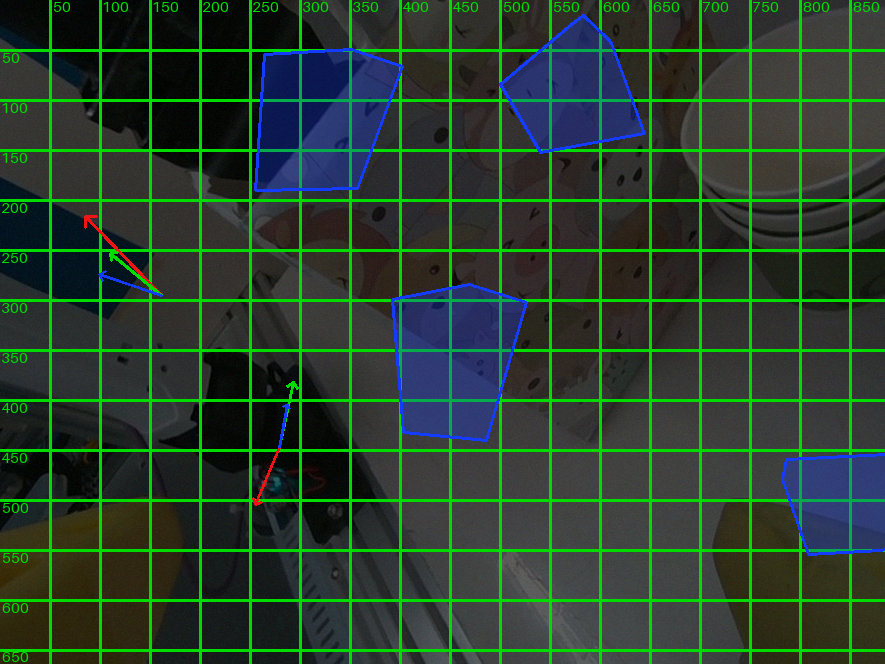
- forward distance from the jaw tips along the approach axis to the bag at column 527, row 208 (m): 0.16
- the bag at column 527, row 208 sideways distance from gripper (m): 0.03 right
